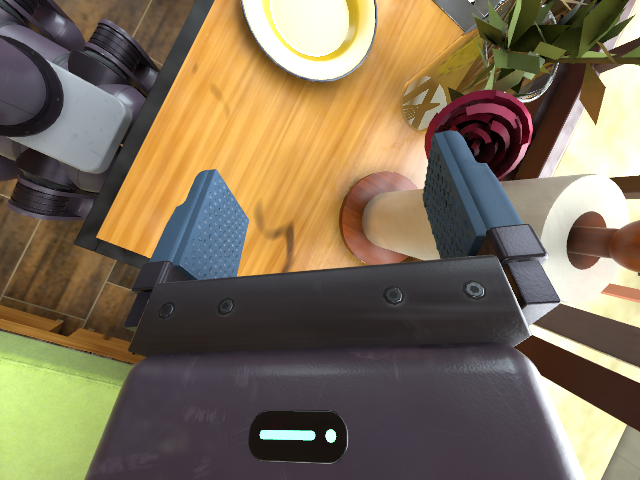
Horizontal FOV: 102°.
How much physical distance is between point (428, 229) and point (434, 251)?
2.4 centimetres

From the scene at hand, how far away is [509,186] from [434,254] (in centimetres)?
9.6

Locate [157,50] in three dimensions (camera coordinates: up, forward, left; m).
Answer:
(0.795, 1.099, 0.682)

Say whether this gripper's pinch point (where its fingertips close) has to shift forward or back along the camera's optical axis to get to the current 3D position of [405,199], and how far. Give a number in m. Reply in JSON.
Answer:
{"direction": "forward", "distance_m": 0.208}

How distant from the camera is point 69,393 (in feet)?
2.627

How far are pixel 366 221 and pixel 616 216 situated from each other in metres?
0.268

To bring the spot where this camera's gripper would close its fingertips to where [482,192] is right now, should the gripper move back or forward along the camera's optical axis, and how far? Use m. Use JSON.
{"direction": "back", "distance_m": 0.046}

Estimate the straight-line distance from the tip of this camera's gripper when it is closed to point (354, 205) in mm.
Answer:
306

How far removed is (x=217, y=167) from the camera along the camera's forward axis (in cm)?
37.9

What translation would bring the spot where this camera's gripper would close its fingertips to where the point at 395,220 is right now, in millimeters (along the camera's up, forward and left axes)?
(-2, 209, -95)

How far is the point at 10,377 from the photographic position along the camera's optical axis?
75.4 cm

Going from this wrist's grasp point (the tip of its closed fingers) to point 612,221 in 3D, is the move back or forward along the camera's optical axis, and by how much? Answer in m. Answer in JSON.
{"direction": "forward", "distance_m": 0.062}

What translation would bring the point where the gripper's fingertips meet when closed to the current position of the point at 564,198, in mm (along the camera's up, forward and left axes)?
(0, 46, -160)

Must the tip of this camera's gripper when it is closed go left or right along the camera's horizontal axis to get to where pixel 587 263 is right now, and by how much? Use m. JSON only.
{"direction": "right", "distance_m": 0.197}

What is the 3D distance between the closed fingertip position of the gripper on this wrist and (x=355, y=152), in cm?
33.2

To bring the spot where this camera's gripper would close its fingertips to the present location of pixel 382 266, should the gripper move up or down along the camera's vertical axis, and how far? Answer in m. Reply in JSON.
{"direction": "down", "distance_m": 0.034}

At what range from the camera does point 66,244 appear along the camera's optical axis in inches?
43.15

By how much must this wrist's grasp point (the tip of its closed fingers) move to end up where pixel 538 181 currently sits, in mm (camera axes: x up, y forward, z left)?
(17, 70, -163)

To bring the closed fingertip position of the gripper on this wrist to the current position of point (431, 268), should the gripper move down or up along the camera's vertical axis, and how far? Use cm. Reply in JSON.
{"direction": "down", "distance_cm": 3.4}

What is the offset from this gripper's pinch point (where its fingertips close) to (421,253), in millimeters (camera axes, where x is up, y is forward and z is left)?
(-43, 179, -117)
